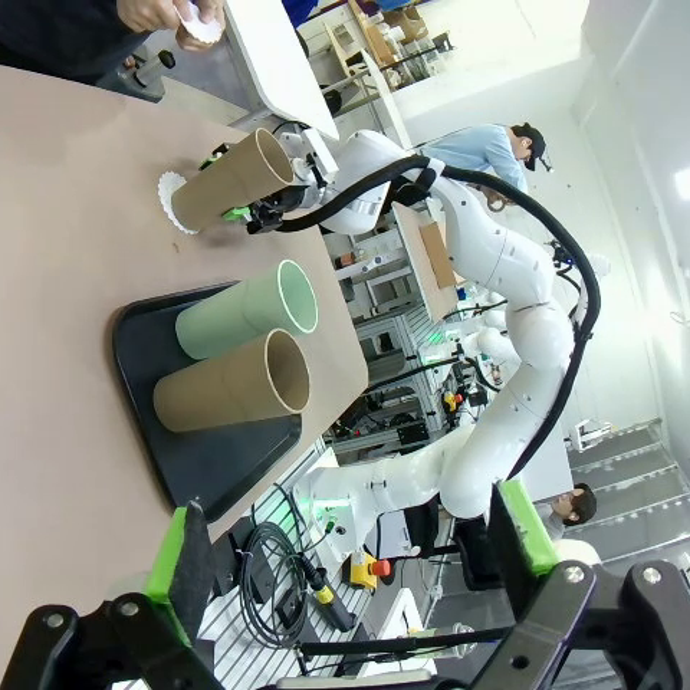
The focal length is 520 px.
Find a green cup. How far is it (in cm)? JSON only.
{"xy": [270, 301], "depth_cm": 55.7}
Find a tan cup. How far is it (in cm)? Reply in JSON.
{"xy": [260, 380], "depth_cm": 48.4}
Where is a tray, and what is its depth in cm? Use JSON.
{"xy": [209, 466], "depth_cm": 61.4}
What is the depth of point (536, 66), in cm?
345.8
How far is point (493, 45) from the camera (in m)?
4.415
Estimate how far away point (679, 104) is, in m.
2.832
